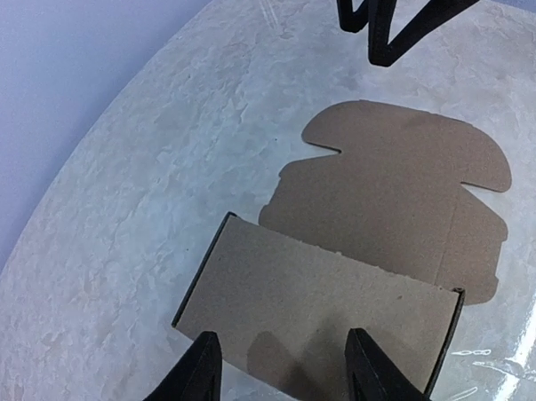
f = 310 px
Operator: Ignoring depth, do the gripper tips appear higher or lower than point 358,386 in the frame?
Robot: higher
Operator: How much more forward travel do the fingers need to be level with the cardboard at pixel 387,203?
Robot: 0.140 metres
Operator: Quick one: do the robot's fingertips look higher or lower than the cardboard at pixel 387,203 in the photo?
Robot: lower
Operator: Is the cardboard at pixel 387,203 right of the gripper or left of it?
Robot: right
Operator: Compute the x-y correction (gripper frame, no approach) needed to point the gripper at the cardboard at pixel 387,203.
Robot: 0.083 metres right / 0.025 metres down
